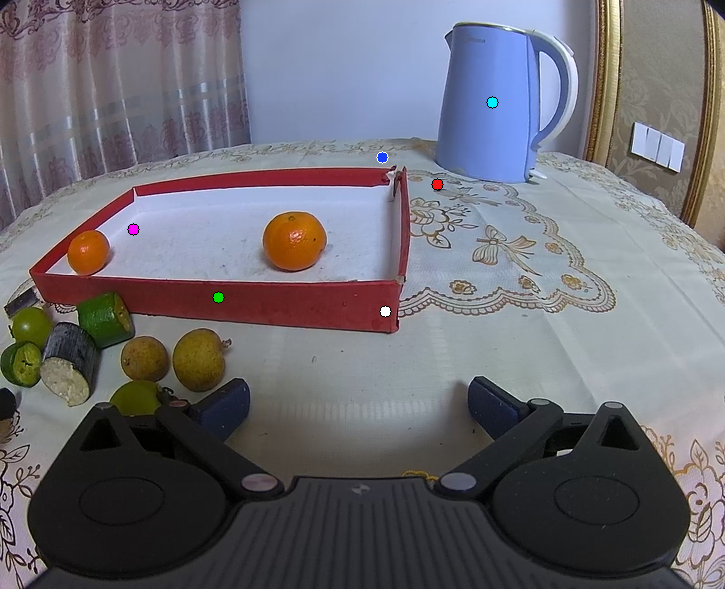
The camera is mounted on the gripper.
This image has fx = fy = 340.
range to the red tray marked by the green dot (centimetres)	17.1
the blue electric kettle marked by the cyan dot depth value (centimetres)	35.5
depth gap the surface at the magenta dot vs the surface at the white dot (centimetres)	12.4
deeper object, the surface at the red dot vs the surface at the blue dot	surface at the blue dot
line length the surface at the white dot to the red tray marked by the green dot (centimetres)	8.9
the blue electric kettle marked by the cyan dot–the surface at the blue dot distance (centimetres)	18.4
